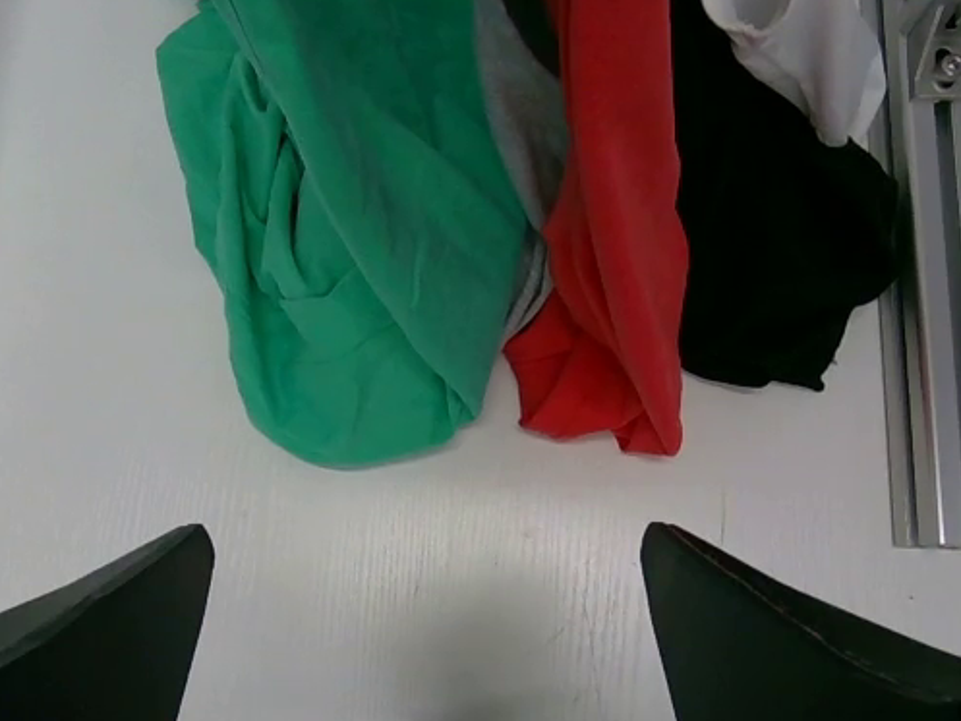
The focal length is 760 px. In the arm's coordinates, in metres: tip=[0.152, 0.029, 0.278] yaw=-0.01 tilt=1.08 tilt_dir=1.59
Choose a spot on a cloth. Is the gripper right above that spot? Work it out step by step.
Cloth: at (803, 39)
Going straight down, the gripper lands at: (460, 584)
Offset right in the image ≈ 0.147 m
Offset up in the image ≈ 0.213 m
Image right, in the arm's axes = (cos(yaw), sin(yaw)) = (cos(-0.01), sin(-0.01)) = (1.000, -0.010)
Image up, in the arm's axes = (-sin(yaw), cos(yaw)) = (0.010, 1.000)
Move = offset right × image right + offset up × image up = 0.147 × (1.000, -0.010) + 0.213 × (0.010, 1.000) = (0.149, 0.212) m
Goal = tip + move = (0.152, 0.029) + (0.149, 0.212) = (0.301, 0.241) m
Distance to move = √(0.149² + 0.212²) = 0.259 m
Lined up (within 0.02 m)? 0.259 ≥ 0.02, so no
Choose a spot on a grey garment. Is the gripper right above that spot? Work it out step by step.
Grey garment: at (524, 97)
Going straight down, the gripper lands at: (460, 584)
Offset right in the image ≈ 0.031 m
Offset up in the image ≈ 0.178 m
Image right, in the arm's axes = (cos(yaw), sin(yaw)) = (cos(-0.01), sin(-0.01)) = (1.000, -0.010)
Image up, in the arm's axes = (-sin(yaw), cos(yaw)) = (0.010, 1.000)
Move = offset right × image right + offset up × image up = 0.031 × (1.000, -0.010) + 0.178 × (0.010, 1.000) = (0.033, 0.178) m
Goal = tip + move = (0.152, 0.029) + (0.033, 0.178) = (0.185, 0.207) m
Distance to move = √(0.033² + 0.178²) = 0.181 m
Lined up (within 0.02 m)? 0.181 ≥ 0.02, so no
